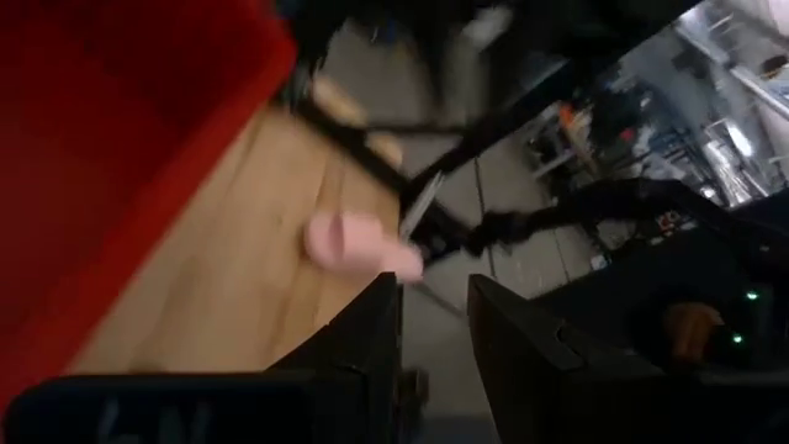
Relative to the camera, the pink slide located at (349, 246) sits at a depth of 0.606 meters.
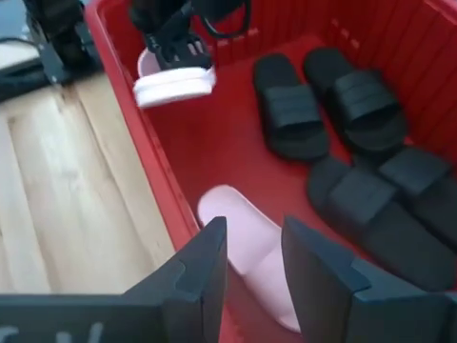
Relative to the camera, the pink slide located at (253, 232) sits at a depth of 0.432 meters.
